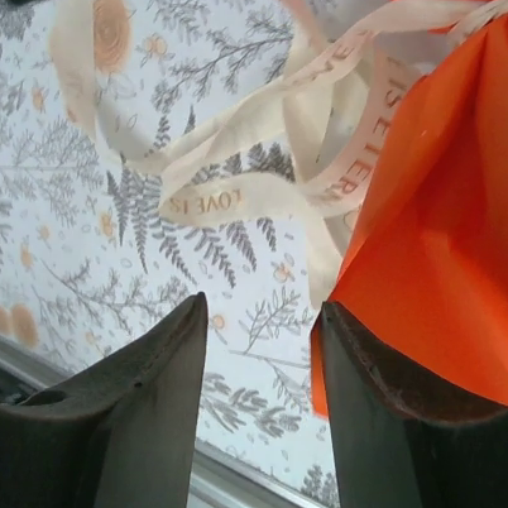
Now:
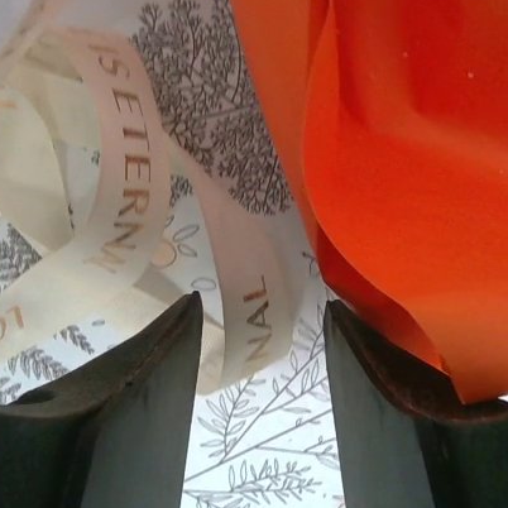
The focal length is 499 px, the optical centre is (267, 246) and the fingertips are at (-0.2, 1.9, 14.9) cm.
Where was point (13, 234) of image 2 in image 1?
[274, 150]
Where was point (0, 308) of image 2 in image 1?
[230, 187]
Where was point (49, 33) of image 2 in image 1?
[373, 55]
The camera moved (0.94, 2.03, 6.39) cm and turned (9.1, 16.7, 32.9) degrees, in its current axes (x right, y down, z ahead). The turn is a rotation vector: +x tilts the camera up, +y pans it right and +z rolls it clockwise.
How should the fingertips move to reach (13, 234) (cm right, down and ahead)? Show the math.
Match in image 1: (274, 150)
Lens distortion: small
Corrected for the turn = (274, 150) rotated by (-9.1, -16.7, -32.9) degrees = (100, 278)
Parallax in x = 100 − 13 = 87 px
Pixels from centre = 100 − 267 = -167 px
Depth = (focal length × move right − pixels from centre × move ahead) / parallax = (499 × 0.94 − (-167) × 6.39) / 87 = (469.06 − (-1067.13)) / 87 = 1536.19 / 87 = 17.7 cm
Right of the camera = (x − centre x) × depth / focal length = (13 − 267) × 17.7 / 499 = -9.0 cm
Down from the camera = (y − centre y) × depth / focal length = (234 − 246) × 17.7 / 499 = -0.4 cm
Offset = (right, down, depth) − fingertips = (-9.0, -0.4, 17.7) − (-0.2, 1.9, 14.9) = (-8.8, -2.3, 2.8) cm
If I closed now, would that point be between the fingertips? no
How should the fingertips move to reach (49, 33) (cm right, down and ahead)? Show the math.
Match in image 1: (373, 55)
Lens distortion: small
Corrected for the turn = (373, 55) rotated by (-9.1, -16.7, -32.9) degrees = (138, 151)
Parallax in y = 151 − 33 = 118 px
Pixels from centre = 151 − 246 = -95 px
Depth = (focal length × move down − pixels from centre × move ahead) / parallax = (499 × 2.03 − (-95) × 6.39) / 118 = (1012.97 − (-607.05)) / 118 = 1620.02 / 118 = 13.7 cm
Right of the camera = (x − centre x) × depth / focal length = (49 − 267) × 13.7 / 499 = -6.0 cm
Down from the camera = (y − centre y) × depth / focal length = (33 − 246) × 13.7 / 499 = -5.8 cm
Offset = (right, down, depth) − fingertips = (-6.0, -5.8, 13.7) − (-0.2, 1.9, 14.9) = (-5.8, -7.7, -1.2) cm
If I closed now, would that point be between the fingertips? no
